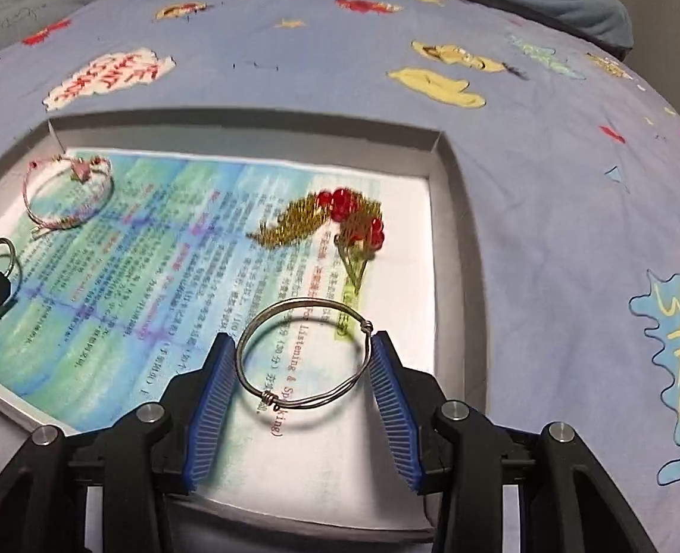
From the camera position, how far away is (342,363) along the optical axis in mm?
139

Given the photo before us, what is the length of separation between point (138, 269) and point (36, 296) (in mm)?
62

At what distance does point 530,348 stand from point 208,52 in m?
0.422

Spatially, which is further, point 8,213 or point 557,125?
point 557,125

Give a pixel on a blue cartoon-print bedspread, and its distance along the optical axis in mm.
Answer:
(572,149), 274 mm

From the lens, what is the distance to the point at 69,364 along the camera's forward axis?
0.404 feet

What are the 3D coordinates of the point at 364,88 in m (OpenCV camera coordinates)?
(0.025, -0.166, 0.295)

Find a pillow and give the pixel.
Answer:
[18,0]

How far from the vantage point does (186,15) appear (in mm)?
458

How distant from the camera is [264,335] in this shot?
0.144 meters

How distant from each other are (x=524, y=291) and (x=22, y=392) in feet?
0.788

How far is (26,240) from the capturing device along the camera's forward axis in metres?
0.162

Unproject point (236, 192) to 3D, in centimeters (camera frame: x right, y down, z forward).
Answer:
(-5.7, -4.7, 19.5)

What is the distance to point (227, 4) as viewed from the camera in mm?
504

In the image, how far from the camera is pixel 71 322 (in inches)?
5.35

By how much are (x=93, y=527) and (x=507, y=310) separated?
194 millimetres

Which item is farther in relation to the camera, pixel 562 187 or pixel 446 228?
pixel 562 187

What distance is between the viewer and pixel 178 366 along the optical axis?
132mm

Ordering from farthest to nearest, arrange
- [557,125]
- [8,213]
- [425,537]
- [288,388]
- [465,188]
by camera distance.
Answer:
[557,125], [8,213], [465,188], [288,388], [425,537]
